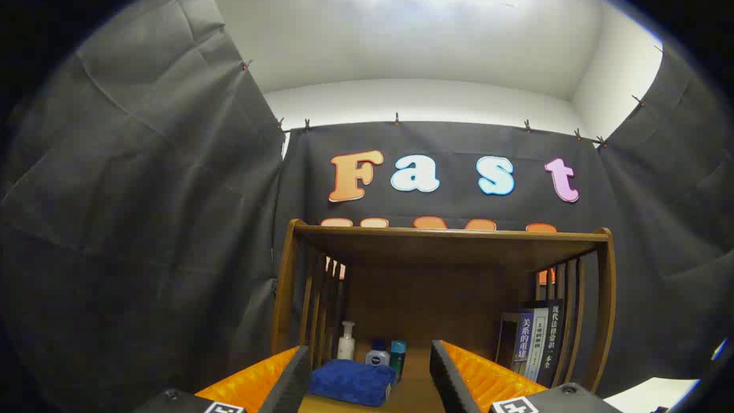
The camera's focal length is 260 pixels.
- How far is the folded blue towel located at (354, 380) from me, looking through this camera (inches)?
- Around 17.5 inches
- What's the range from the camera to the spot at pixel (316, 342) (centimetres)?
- Around 53.9 centimetres
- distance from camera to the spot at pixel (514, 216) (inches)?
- Around 46.1 inches
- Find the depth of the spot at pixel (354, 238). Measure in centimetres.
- Around 46.0 centimetres
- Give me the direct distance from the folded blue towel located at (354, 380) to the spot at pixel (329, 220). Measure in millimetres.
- Around 967 millimetres
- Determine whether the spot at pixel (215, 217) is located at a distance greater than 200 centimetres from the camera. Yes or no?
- No
